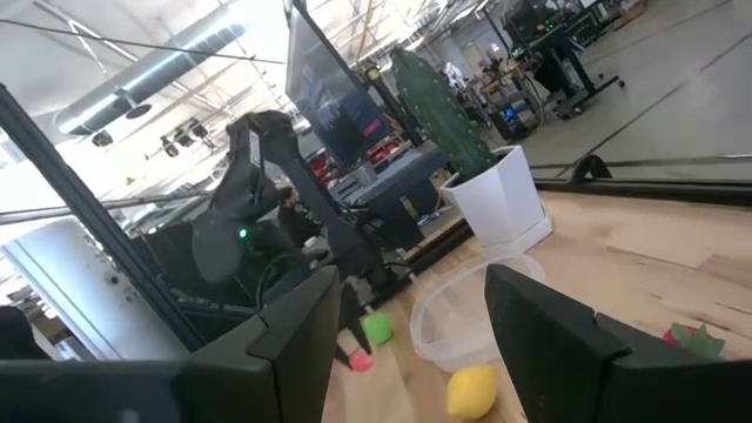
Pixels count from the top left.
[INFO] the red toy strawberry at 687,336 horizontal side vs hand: right
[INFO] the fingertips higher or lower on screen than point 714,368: higher
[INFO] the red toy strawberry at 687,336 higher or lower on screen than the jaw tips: lower
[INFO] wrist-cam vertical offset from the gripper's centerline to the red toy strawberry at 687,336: down: 12 cm
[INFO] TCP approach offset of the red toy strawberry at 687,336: 12 cm
